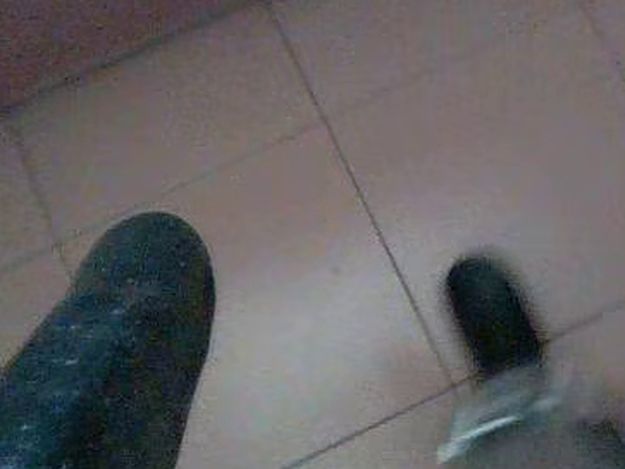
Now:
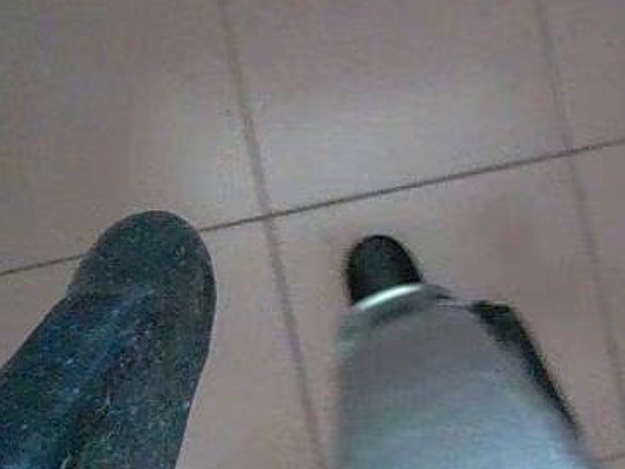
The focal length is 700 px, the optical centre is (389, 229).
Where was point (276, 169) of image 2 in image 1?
out of view
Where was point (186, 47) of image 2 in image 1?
hidden
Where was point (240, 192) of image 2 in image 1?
out of view
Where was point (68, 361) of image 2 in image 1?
on the gripper
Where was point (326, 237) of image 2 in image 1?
out of view
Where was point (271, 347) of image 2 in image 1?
out of view
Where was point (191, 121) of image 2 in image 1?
hidden
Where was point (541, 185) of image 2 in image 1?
[420, 429]
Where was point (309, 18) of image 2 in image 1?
hidden
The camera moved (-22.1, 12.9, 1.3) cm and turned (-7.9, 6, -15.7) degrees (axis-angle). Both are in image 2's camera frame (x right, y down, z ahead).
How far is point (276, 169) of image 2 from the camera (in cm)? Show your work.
In image 1: out of view, so can't triangulate
Estimated depth ≈ 64.2 cm
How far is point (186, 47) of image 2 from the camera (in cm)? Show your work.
In image 1: hidden, so can't triangulate
Estimated depth ≈ 63.8 cm
